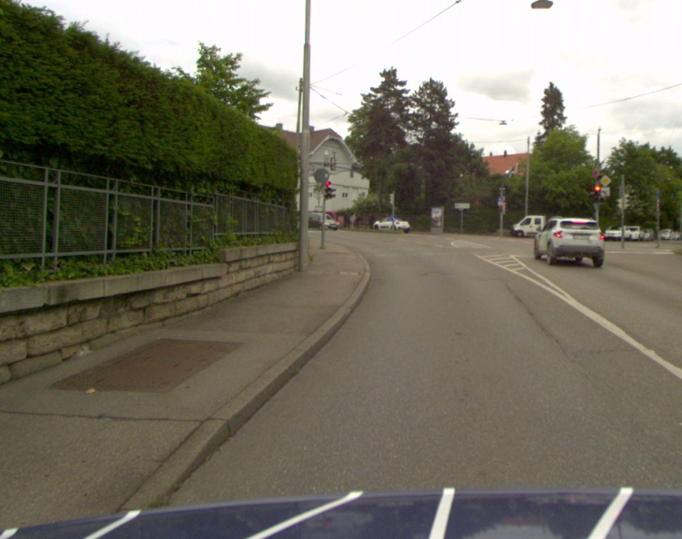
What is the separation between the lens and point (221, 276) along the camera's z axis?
8.55 metres

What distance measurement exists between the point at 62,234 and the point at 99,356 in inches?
51.0

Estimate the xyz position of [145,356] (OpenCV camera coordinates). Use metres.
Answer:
(-2.01, 0.92, 6.43)

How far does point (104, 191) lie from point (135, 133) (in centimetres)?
73

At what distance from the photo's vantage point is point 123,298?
248 inches

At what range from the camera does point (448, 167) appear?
2136 inches

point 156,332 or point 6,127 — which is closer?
point 6,127

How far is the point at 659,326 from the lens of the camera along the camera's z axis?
7.47 metres

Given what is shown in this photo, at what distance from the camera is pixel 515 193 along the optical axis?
164 ft

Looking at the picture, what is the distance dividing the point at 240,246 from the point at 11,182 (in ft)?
17.4

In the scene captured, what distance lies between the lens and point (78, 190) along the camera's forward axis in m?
5.99

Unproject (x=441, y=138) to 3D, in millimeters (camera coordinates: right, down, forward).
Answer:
(10653, -13457, 52101)

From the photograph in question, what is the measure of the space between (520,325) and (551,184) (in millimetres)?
44279

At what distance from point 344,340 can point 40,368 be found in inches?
137

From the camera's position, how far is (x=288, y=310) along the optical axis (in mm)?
9264

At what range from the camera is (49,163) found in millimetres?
5510

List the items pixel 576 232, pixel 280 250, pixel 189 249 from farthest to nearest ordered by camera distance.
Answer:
pixel 576 232 > pixel 280 250 > pixel 189 249

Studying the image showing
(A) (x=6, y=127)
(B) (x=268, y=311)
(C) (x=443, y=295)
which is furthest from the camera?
(C) (x=443, y=295)

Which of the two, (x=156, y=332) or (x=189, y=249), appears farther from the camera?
(x=189, y=249)

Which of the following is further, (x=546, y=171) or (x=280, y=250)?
(x=546, y=171)

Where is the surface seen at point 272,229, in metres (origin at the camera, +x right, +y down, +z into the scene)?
(-1.39, -0.94, 12.52)

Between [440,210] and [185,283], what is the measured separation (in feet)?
141

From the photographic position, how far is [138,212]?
274 inches
